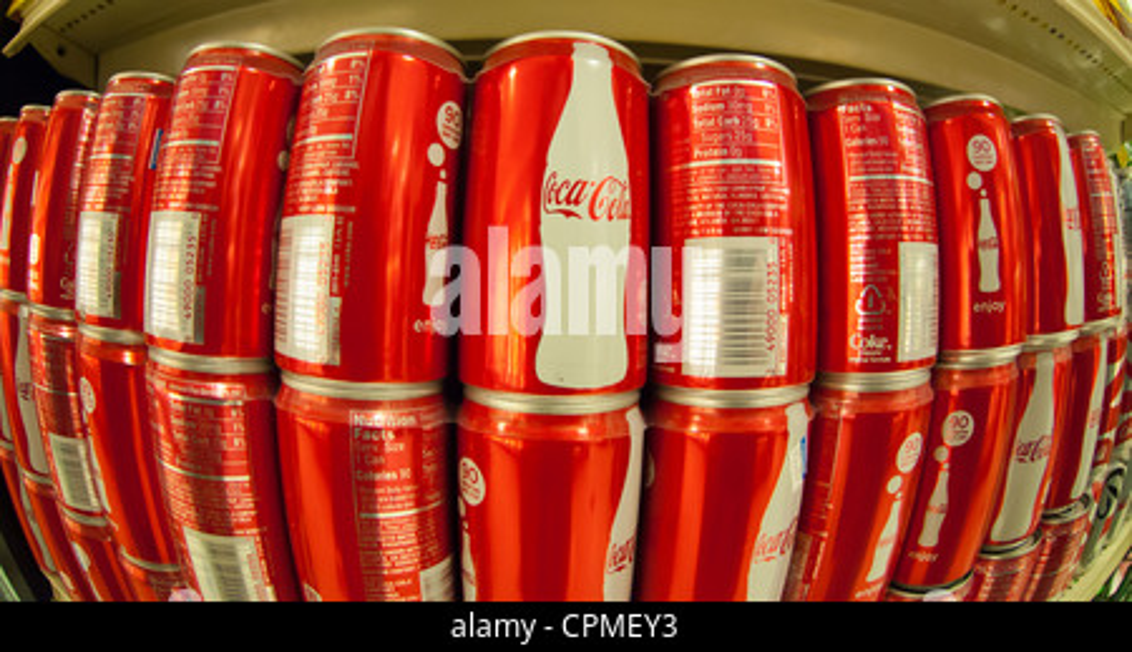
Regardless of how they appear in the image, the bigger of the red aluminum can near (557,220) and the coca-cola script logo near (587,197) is the red aluminum can.
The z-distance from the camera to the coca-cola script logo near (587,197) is 0.177 meters.
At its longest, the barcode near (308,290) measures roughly 0.044 meters.
